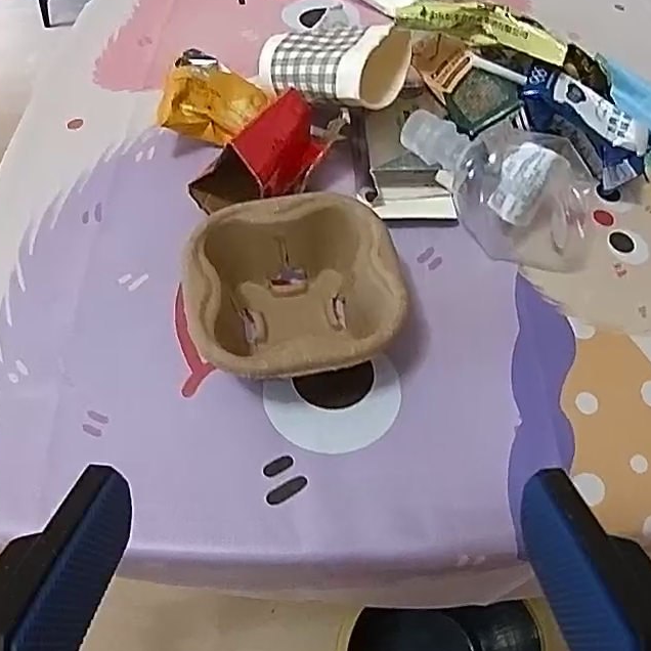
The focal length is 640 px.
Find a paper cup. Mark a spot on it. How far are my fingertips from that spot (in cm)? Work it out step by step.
Where the fingertips would meet: at (325, 466), depth ≈ 13.1 cm
Paper cup: at (358, 66), depth ≈ 35.9 cm
Forward = object depth − fingertip depth = 35.9 − 13.1 = 22.8 cm
Right of the fingertips ≈ 1.9 cm
Down from the fingertips ≈ -17.5 cm
Straight-line distance = √(forward² + right² + down²) = √(22.8² + 1.9² + (-17.5)²) = 28.8 cm
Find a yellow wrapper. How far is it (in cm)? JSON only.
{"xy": [205, 102], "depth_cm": 40.4}
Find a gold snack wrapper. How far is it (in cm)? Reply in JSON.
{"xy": [478, 24], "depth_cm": 37.5}
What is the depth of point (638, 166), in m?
0.362
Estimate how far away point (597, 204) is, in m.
0.396
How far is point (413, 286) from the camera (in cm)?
35.1
